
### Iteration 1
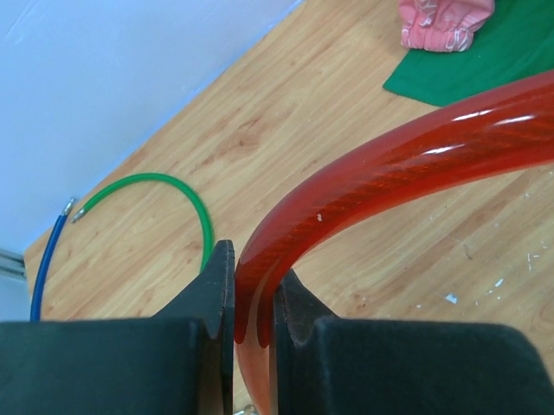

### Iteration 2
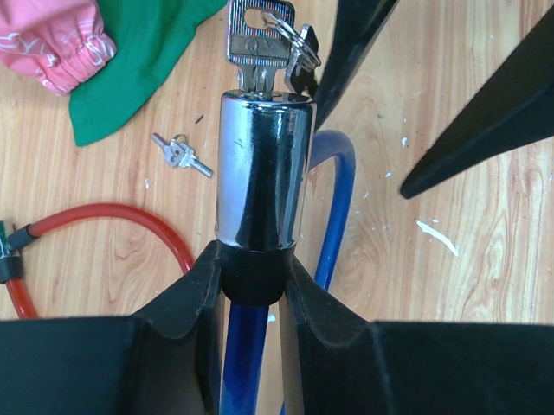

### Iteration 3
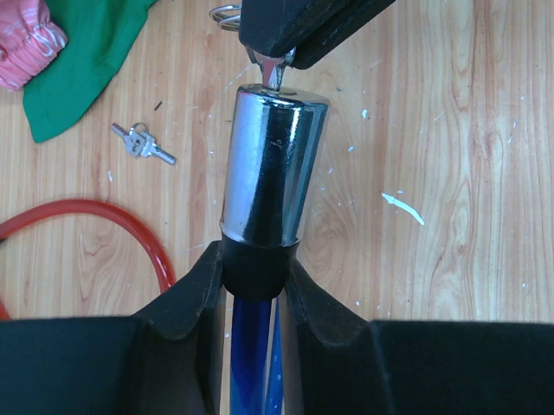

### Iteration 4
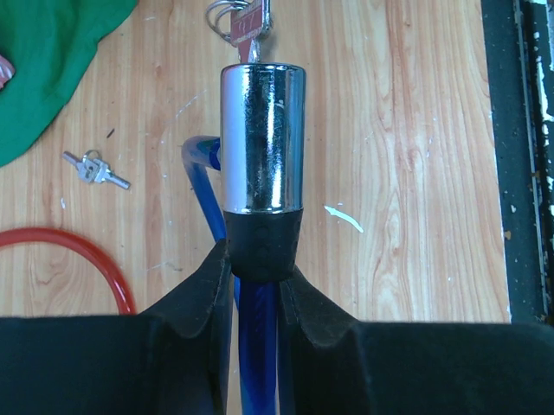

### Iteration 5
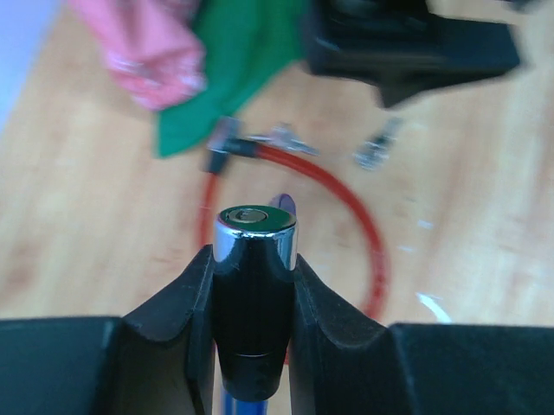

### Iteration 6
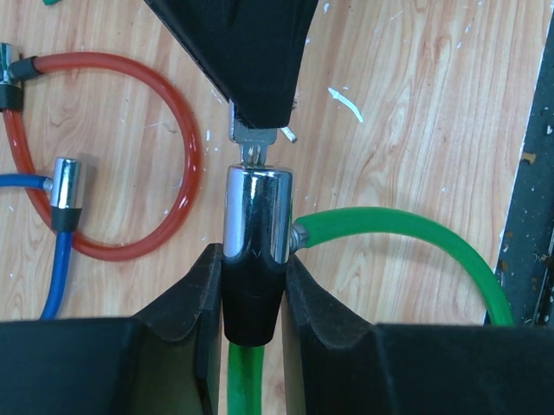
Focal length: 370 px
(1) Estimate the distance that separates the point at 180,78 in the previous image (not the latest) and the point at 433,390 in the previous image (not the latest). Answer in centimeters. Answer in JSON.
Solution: {"result_cm": 41.4}
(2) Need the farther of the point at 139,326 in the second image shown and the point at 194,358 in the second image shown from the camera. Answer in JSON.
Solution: {"result": "point at 194,358 in the second image shown"}
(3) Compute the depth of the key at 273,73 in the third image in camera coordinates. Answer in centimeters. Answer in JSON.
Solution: {"result_cm": 9.2}
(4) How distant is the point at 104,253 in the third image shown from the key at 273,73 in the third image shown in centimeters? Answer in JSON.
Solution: {"result_cm": 28.1}
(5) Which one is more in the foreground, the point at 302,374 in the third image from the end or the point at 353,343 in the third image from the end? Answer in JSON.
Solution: {"result": "point at 353,343 in the third image from the end"}
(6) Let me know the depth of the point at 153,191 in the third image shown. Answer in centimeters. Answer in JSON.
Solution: {"result_cm": 30.9}
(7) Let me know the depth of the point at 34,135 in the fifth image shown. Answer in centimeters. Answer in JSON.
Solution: {"result_cm": 48.3}
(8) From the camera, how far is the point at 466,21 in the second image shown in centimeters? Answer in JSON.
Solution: {"result_cm": 27.0}
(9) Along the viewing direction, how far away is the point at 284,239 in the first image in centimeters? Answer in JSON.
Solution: {"result_cm": 8.9}
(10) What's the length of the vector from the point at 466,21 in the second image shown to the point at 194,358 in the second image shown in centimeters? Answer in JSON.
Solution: {"result_cm": 29.7}
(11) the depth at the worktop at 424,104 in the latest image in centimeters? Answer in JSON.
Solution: {"result_cm": 24.7}
